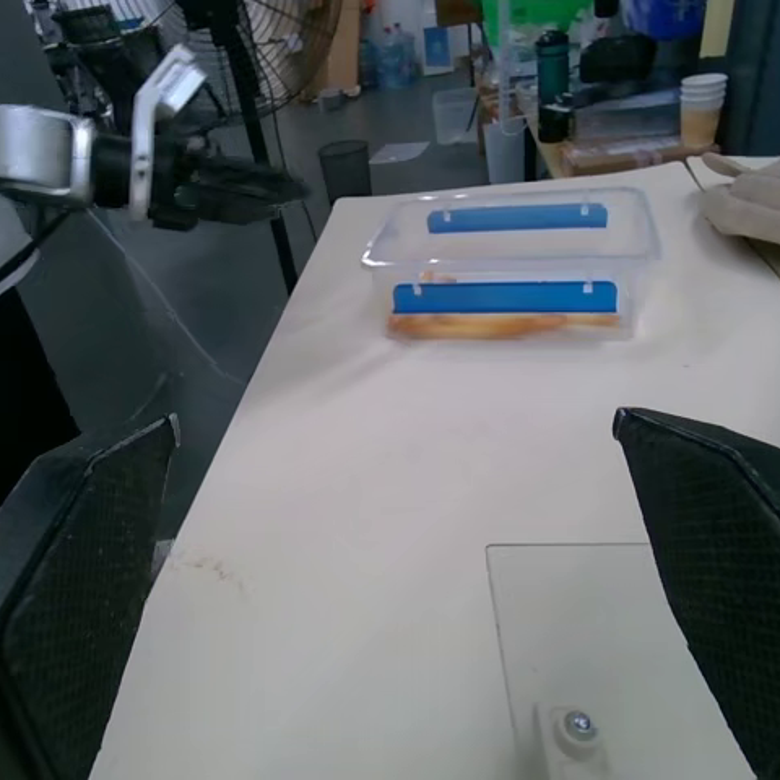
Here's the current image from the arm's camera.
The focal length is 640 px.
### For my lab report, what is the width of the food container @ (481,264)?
Just about 17.9 cm.

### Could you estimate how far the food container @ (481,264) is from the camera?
Maybe 40.4 cm.

